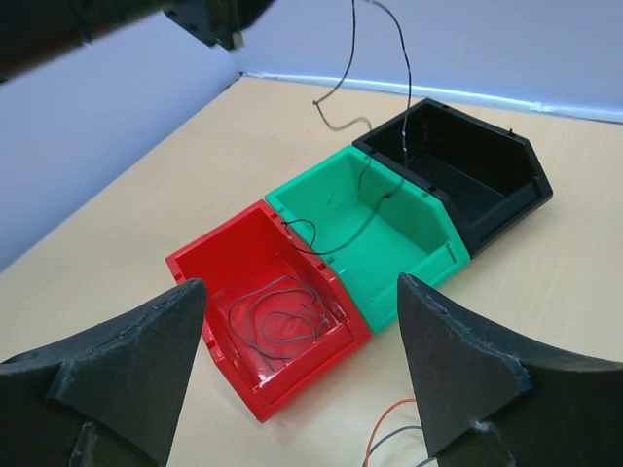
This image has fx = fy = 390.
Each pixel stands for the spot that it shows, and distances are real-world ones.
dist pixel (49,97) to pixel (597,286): 77 cm
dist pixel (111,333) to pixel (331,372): 29 cm
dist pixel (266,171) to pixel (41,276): 35 cm
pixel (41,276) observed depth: 54 cm
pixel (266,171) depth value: 58 cm
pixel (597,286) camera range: 35 cm
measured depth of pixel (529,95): 55 cm
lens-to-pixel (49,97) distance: 60 cm
